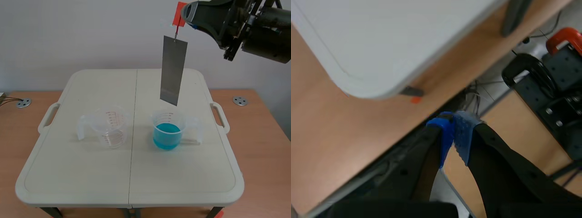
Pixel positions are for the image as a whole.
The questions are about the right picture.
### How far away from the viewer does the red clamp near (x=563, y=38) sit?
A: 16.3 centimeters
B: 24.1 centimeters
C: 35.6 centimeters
C

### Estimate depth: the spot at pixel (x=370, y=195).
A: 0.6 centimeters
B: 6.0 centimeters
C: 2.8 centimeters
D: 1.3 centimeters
B

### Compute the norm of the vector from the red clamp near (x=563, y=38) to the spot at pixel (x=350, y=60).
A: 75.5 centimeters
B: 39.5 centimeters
B

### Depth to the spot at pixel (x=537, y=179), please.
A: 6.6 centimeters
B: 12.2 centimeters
A

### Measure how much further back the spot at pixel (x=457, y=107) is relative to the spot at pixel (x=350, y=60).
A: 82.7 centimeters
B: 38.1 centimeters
B

